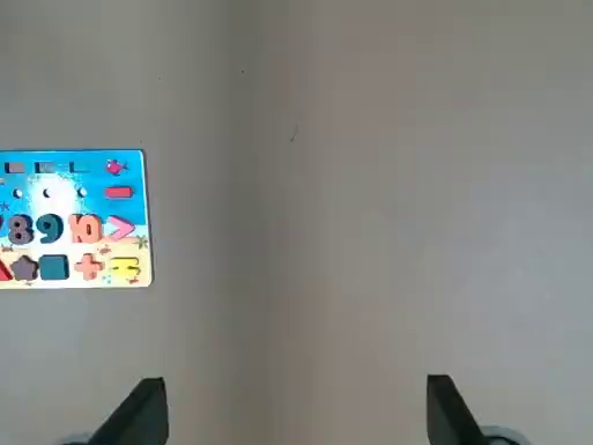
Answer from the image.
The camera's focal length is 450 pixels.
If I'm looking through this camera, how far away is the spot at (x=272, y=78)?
555 mm
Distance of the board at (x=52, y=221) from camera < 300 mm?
nope
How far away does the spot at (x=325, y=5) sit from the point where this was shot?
536 mm
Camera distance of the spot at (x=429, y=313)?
585 mm
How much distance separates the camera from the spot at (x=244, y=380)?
617 mm
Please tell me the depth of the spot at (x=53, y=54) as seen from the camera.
570 mm
